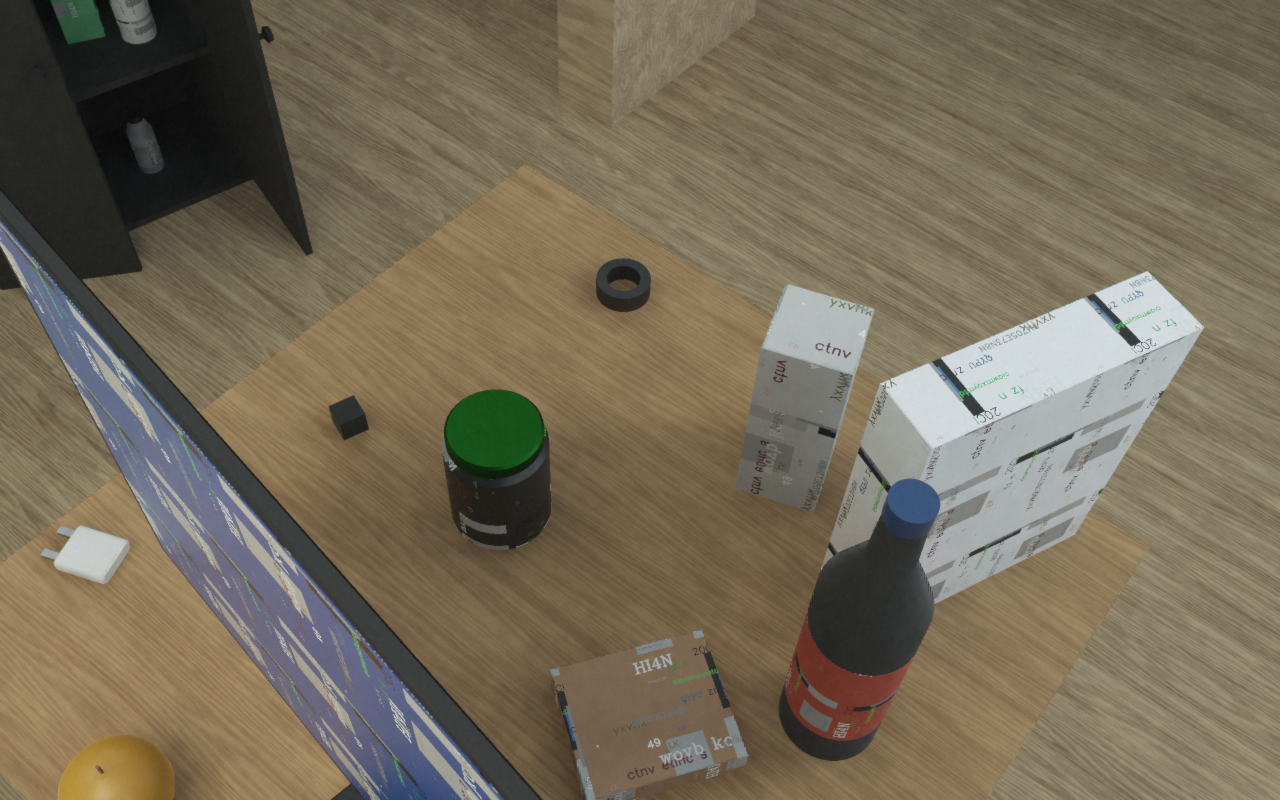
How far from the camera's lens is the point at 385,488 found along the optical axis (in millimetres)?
1043

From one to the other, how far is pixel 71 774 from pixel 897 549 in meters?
0.564

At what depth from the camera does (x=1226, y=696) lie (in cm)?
192.9

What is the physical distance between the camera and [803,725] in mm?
891

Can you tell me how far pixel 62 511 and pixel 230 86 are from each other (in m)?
0.834

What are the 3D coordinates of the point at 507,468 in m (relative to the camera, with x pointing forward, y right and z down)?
(0.919, -0.099, 0.051)

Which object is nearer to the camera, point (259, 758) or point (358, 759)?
point (358, 759)

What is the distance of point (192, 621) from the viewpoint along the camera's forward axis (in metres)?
0.964

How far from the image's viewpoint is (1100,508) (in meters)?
2.129

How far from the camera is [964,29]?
2.924 m

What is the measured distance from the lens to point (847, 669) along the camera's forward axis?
0.796m

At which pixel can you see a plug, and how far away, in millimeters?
(89,553), 981 millimeters

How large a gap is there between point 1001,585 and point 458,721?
0.687 metres

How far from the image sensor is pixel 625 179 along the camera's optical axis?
2.573m

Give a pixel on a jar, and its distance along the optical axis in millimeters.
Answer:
(497, 469), 918 millimeters

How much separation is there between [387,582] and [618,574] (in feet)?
0.608

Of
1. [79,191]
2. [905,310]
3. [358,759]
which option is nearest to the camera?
[358,759]

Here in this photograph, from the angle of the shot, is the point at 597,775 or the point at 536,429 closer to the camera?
the point at 597,775

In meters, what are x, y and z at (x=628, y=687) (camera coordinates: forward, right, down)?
(0.917, -0.009, 0.213)
